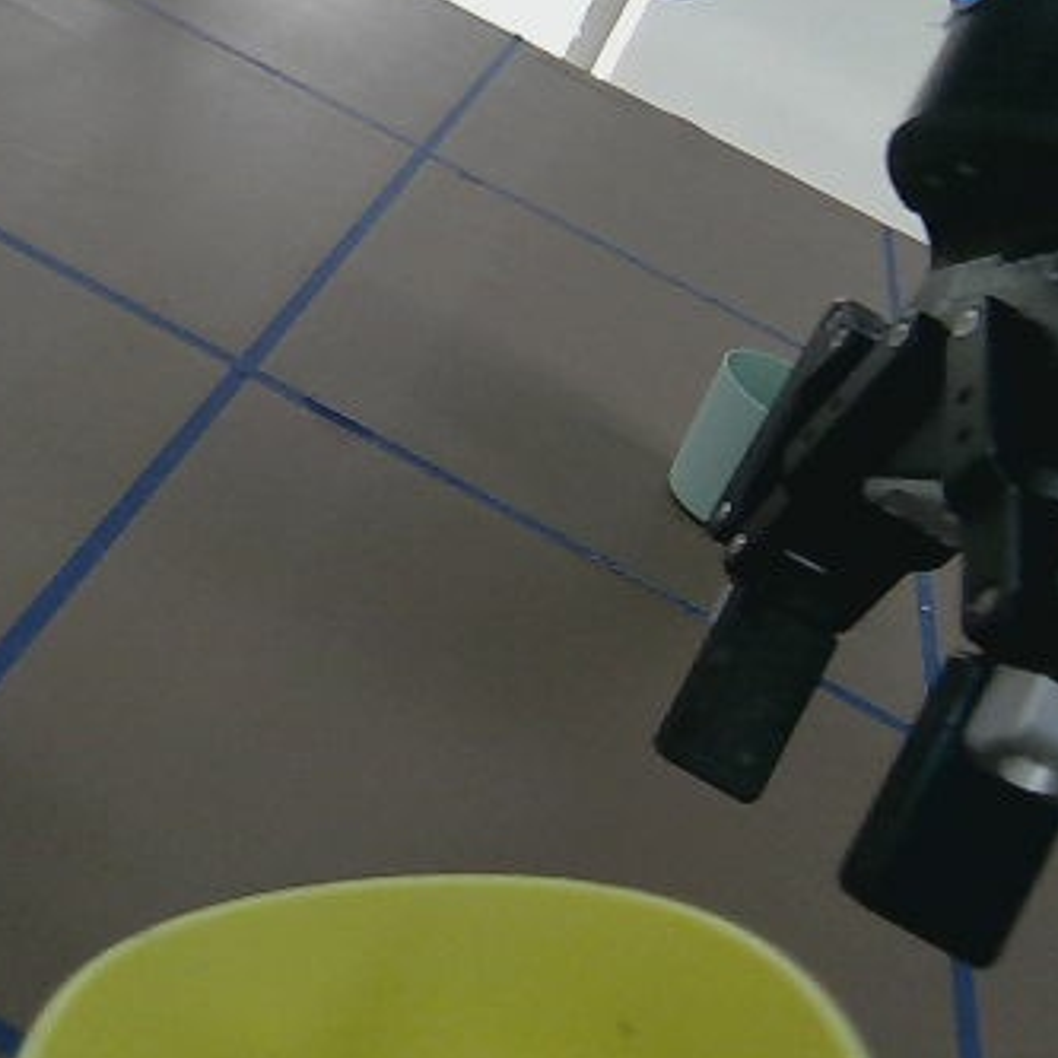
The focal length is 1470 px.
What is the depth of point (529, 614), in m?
0.703
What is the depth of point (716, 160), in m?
1.388
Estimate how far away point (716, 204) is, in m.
1.288
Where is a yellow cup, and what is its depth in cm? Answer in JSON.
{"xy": [427, 1005], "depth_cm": 16.8}
